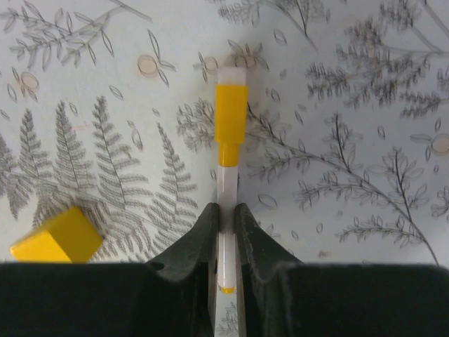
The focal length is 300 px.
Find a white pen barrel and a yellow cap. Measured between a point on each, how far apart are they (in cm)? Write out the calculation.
White pen barrel: pixel (226, 172), depth ≈ 13.7 cm
Yellow cap: pixel (231, 94), depth ≈ 12.1 cm
Gap in the image plane ≈ 3.1 cm
Depth gap = 13.7 − 12.1 = 1.6 cm
Straight-line distance = √(gap in the image plane² + depth gap²) = √(3.1² + 1.6²) = 3.5 cm
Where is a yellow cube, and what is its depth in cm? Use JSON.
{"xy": [65, 240], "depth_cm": 14.1}
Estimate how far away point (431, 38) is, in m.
0.120
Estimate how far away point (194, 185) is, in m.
0.150
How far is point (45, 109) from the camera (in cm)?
14.1
